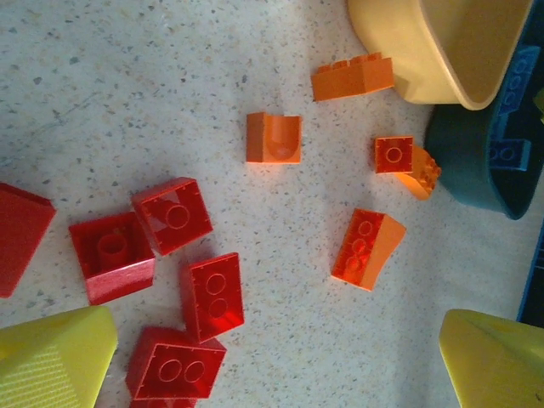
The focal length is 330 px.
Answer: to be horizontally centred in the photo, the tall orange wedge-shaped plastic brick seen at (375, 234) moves left.
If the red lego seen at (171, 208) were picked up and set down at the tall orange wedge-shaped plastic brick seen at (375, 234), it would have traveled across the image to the right.
